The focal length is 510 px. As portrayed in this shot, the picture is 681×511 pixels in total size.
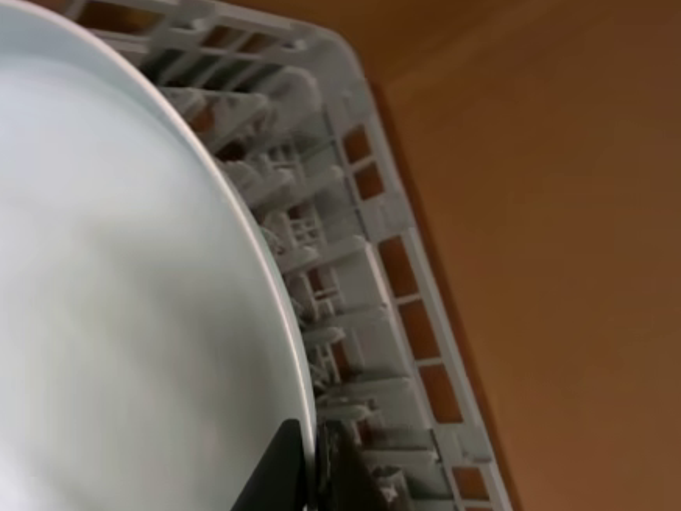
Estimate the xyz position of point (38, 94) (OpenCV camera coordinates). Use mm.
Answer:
(-67, -36, 108)

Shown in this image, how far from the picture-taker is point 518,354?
22.79 inches

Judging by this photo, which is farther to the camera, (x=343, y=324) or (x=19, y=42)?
(x=343, y=324)

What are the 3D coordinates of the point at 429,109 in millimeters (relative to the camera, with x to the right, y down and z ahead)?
(102, -169, 595)

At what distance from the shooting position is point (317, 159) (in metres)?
0.432

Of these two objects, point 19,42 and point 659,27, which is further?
point 659,27

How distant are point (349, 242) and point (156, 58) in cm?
19.7

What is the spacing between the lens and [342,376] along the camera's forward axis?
16.87 inches

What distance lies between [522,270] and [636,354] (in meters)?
0.133

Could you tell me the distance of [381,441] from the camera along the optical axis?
1.393ft

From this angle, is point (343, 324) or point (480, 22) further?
point (480, 22)

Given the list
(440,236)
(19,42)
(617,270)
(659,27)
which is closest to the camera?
(19,42)

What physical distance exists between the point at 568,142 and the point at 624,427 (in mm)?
292

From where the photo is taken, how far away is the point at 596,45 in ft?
1.597

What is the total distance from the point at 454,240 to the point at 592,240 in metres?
0.147

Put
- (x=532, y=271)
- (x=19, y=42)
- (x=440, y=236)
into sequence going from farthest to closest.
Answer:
(x=440, y=236)
(x=532, y=271)
(x=19, y=42)

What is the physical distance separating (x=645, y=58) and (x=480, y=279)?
26.5 cm

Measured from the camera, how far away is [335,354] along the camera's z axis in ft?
1.412

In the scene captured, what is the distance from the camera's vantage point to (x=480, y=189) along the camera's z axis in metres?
0.575

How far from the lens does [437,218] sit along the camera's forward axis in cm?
61.2

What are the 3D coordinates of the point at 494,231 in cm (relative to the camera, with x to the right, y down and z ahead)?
(17.1, -2.7, 57.3)

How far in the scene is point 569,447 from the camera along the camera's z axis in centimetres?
56.0

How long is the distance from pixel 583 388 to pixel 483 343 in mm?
111
